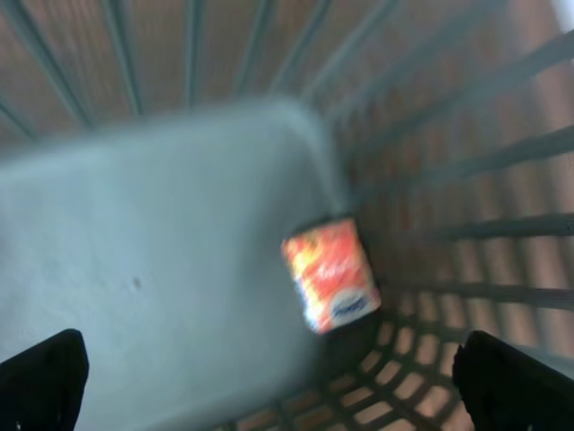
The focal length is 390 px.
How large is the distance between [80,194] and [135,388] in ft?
0.475

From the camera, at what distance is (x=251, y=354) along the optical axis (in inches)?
11.71

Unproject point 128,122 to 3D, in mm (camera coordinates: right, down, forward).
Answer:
(-116, -68, 278)

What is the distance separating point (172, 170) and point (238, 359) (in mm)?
153

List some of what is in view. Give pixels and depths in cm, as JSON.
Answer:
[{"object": "orange packet", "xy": [331, 274], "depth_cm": 29.6}]

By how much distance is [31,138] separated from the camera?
0.255 metres

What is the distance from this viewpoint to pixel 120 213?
27.9 cm

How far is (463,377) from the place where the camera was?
9.6cm

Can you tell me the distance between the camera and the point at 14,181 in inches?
10.20

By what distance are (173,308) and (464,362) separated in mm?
231

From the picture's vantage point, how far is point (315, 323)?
0.297 meters

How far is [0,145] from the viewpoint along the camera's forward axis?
251mm

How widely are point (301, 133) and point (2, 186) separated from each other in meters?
0.222

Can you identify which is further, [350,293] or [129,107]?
[350,293]

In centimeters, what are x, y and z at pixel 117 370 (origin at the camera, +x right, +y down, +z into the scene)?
(-12.1, 11.1, 27.0)

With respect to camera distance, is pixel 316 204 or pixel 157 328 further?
pixel 316 204

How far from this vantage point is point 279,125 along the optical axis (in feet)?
1.033
